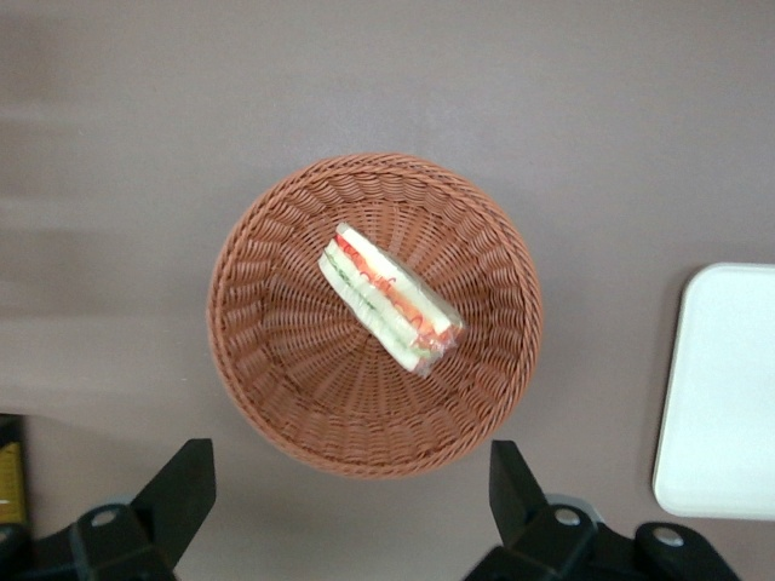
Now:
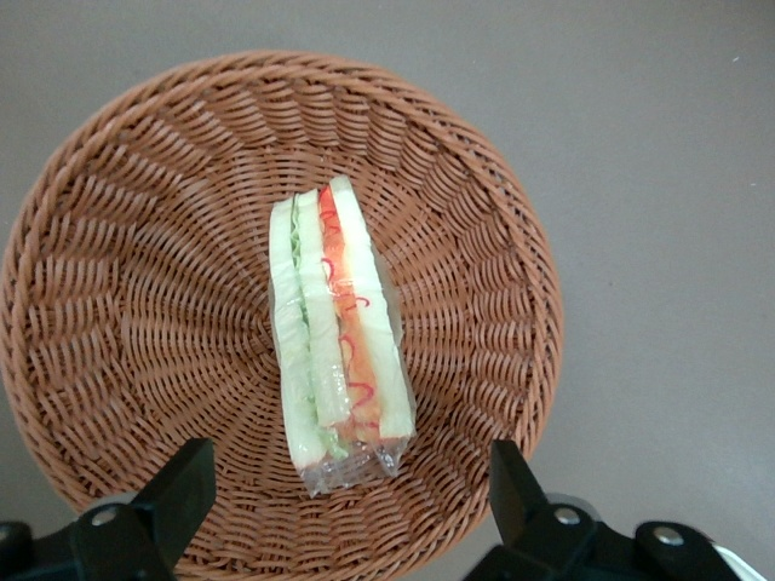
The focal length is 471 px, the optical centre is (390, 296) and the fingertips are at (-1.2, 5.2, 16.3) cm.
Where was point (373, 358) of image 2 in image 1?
[411, 303]
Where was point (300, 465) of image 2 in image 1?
[410, 368]
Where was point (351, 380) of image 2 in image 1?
[410, 319]
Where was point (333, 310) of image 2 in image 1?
[381, 294]
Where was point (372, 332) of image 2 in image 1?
[404, 291]
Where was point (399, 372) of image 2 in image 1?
[427, 300]
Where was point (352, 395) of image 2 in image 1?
[414, 325]
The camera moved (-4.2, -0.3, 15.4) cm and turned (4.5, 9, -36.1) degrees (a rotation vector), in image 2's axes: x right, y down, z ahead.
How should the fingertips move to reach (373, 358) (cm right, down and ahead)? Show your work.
Same point in image 1: (411, 303)
Lens distortion: small
Without the rotation = (411, 303) rotated by (-4.5, -9, 36.1) degrees = (322, 326)
Parallax in x = 322 − 373 = -51 px
Pixels from centre = 322 − 390 = -68 px
Depth = (focal length × move right − pixels from centre × move ahead) / parallax = (471 × (-4.2) − (-68) × 15.4) / (-51) = (-1978.2 − (-1047.2)) / (-51) = -931 / (-51) = 18.3 cm
Right of the camera = (x − centre x) × depth / focal length = (373 − 390) × 18.3 / 471 = -0.7 cm
Down from the camera = (y − centre y) × depth / focal length = (358 − 296) × 18.3 / 471 = 2.4 cm
Offset = (right, down, depth) − fingertips = (-0.7, 2.4, 18.3) − (-1.2, 5.2, 16.3) = (0.5, -2.8, 2.0) cm
Between the fingers? no
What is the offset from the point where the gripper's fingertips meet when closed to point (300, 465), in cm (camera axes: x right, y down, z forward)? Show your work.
Same point in image 1: (410, 368)
Lens distortion: small
Without the rotation = (410, 368) rotated by (-4.5, -9, 36.1) degrees = (281, 380)
Parallax in y = 380 − 465 = -85 px
Pixels from centre = 380 − 296 = 84 px
Depth = (focal length × move down − pixels from centre × move ahead) / parallax = (471 × (-0.3) − 84 × 15.4) / (-85) = (-141.3 − 1293.6) / (-85) = -1434.9 / (-85) = 16.9 cm
Right of the camera = (x − centre x) × depth / focal length = (300 − 390) × 16.9 / 471 = -3.2 cm
Down from the camera = (y − centre y) × depth / focal length = (465 − 296) × 16.9 / 471 = 6.1 cm
Offset = (right, down, depth) − fingertips = (-3.2, 6.1, 16.9) − (-1.2, 5.2, 16.3) = (-2.0, 0.9, 0.6) cm
Between the fingers? maybe
